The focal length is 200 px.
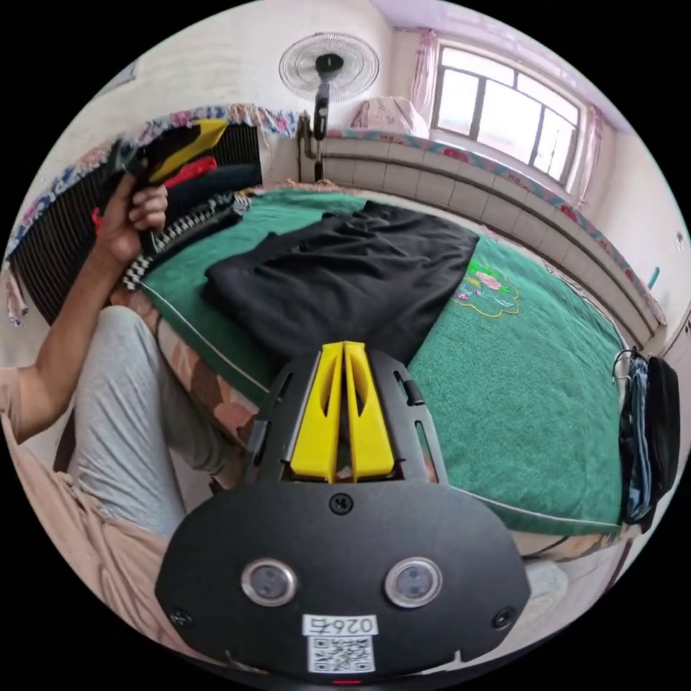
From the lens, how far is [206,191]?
499 millimetres

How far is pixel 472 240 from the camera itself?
65.2cm

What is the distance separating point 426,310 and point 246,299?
0.38 m

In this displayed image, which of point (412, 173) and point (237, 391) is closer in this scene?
point (237, 391)

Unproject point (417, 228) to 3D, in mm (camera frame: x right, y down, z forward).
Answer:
(281, -464, 663)

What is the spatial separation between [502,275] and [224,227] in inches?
44.40

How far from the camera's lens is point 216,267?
431mm

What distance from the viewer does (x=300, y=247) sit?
538 millimetres

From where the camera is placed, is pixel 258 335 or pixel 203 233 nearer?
pixel 258 335

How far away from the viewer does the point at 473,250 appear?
62.6cm

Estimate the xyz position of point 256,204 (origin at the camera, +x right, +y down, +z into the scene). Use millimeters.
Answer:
(-505, -845, 928)

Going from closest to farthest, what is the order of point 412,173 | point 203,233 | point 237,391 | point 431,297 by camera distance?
point 237,391 → point 431,297 → point 203,233 → point 412,173

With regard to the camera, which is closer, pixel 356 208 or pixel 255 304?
pixel 255 304

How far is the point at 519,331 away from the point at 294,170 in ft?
8.20

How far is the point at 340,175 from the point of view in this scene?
1.66 meters

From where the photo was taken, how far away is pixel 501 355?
0.36 metres

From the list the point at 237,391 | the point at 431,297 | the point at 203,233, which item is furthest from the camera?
the point at 203,233

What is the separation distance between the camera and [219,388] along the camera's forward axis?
318mm

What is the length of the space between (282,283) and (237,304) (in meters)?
0.11

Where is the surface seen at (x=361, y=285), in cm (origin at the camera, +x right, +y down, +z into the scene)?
(3.9, -14.3, 42.9)

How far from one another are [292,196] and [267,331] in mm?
1064

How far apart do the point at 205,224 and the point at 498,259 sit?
1.21 metres

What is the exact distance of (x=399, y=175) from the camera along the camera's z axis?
4.742ft
